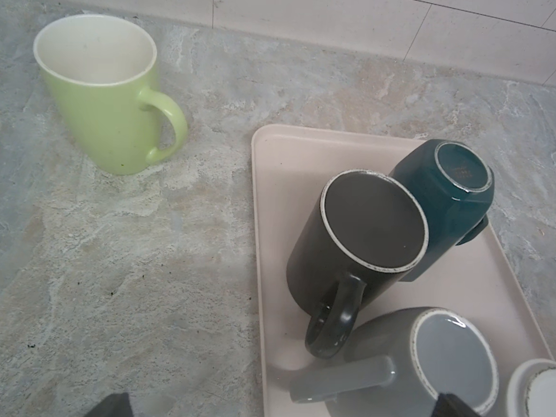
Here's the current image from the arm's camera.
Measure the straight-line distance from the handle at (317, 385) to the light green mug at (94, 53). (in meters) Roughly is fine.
0.30m
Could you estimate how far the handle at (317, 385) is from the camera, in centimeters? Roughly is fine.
19cm
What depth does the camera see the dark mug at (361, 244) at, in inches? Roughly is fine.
8in
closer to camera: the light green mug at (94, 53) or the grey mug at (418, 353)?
the grey mug
